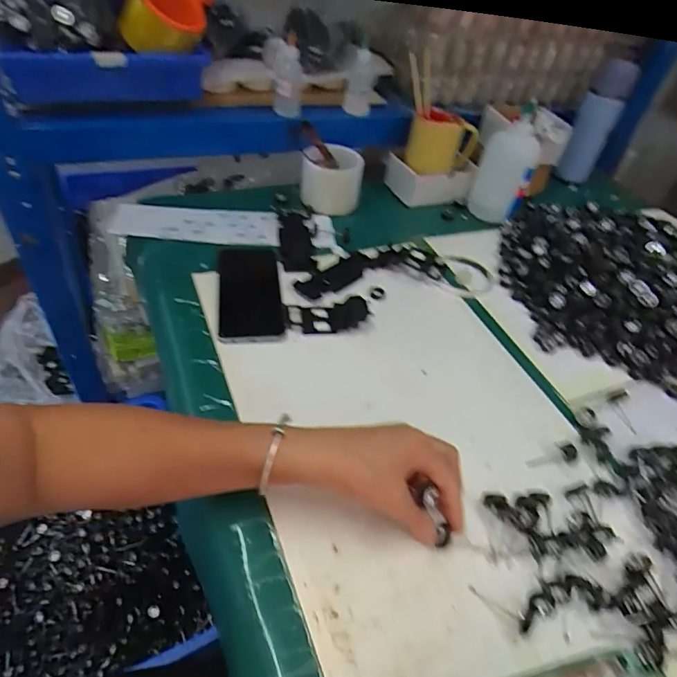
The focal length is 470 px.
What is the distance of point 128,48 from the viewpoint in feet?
1.94

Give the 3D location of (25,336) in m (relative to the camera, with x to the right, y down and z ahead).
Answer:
(-0.776, -0.004, 1.166)

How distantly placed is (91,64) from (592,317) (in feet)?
2.22

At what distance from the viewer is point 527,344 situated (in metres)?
0.56

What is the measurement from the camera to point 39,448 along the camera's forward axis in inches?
12.91

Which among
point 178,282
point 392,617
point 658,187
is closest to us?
point 392,617

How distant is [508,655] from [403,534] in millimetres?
104

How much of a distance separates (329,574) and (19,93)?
681mm

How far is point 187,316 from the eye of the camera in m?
0.53

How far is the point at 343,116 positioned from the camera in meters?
0.73

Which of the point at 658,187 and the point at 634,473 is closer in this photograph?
the point at 634,473

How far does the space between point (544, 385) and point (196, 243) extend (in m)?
0.47

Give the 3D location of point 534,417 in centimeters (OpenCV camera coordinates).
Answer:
(20.5, 8.2, 49.0)

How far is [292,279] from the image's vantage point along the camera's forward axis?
585 millimetres

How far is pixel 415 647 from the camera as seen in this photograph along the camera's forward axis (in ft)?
1.07

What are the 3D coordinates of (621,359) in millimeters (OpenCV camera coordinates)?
(334, 25, 553)

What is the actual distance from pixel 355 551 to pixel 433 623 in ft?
0.24

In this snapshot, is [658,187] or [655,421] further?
[658,187]

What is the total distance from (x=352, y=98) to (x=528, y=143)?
279mm

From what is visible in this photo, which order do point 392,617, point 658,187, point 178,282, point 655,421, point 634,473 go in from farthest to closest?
point 658,187 > point 178,282 > point 655,421 > point 634,473 > point 392,617

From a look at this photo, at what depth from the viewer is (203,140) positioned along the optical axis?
673mm

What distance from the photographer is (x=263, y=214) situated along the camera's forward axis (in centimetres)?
68.7
